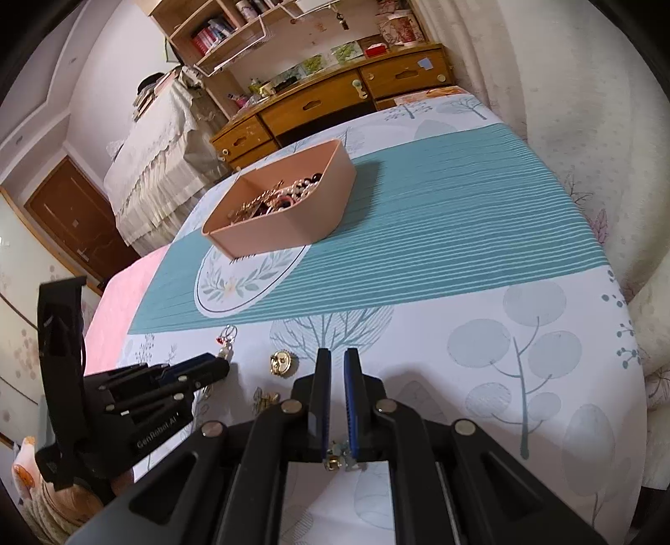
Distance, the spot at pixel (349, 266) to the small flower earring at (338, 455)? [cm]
14
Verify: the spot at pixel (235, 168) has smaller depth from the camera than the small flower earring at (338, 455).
No
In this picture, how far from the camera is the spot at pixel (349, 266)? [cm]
20
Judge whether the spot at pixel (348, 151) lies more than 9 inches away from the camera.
Yes
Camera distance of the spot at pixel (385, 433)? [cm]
7
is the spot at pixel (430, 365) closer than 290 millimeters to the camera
Yes
